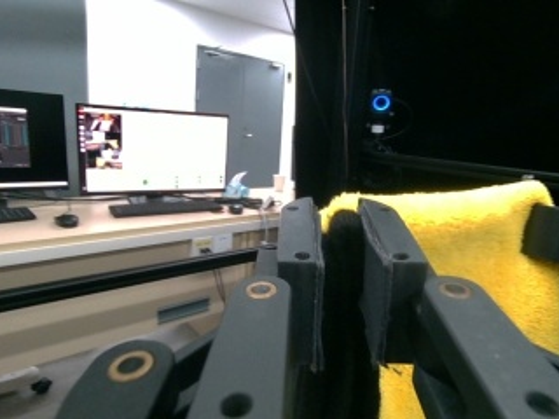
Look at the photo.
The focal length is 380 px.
Prompt: closest to cam between the spot at pixel x=182, y=273 and the spot at pixel x=318, y=395?
Response: the spot at pixel x=318, y=395

Prompt: How far into the scene is the spot at pixel x=39, y=316, counting from the camera? No need to be exact.
Response: about 123 centimeters

Prompt: If I'm looking through this camera, how far away is the spot at pixel x=200, y=350? No need to be exact.
Response: about 7 centimeters

